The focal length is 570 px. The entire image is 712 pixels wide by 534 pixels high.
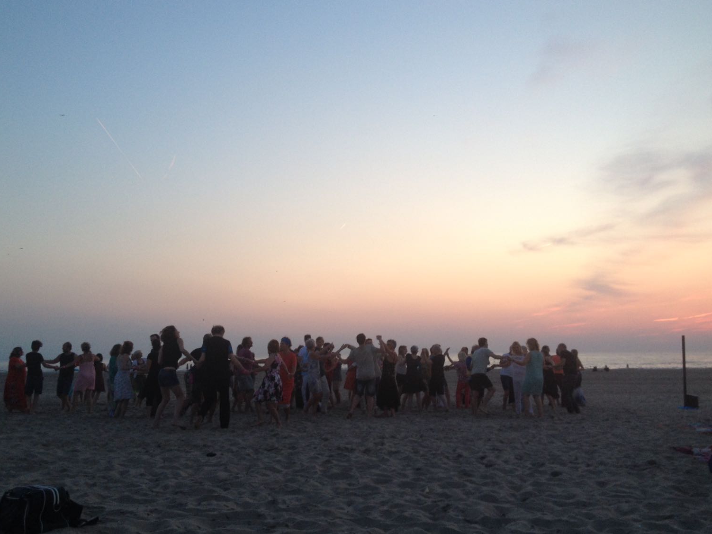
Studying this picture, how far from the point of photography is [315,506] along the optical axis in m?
5.14

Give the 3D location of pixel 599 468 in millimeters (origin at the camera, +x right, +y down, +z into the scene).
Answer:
(2943, 2444, 6851)

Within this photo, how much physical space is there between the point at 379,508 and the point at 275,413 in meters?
5.95

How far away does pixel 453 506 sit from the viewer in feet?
16.9

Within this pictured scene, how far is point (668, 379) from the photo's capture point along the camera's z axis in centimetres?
3116

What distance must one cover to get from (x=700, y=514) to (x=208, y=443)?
21.3 ft

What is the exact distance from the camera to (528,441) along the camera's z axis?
908cm

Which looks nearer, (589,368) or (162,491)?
(162,491)

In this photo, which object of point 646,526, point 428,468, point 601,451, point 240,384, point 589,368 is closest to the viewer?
point 646,526

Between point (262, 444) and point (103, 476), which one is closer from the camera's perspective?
point (103, 476)

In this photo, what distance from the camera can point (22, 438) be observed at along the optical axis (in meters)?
9.14

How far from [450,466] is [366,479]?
1.29 meters

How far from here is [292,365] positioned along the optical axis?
11804 millimetres

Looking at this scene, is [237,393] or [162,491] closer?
[162,491]

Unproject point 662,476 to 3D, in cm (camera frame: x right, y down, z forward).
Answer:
(348, 238, 642)

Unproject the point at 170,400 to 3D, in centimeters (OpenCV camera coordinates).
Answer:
(-570, 411, 1745)

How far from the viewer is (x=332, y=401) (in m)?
14.8

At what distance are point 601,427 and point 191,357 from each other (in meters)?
8.01

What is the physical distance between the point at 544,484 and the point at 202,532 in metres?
3.59

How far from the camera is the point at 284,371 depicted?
1165 centimetres

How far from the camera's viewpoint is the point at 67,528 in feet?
14.3

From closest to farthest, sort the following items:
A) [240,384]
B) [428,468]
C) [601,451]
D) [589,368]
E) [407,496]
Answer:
[407,496], [428,468], [601,451], [240,384], [589,368]

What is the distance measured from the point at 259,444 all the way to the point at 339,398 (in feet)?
23.7
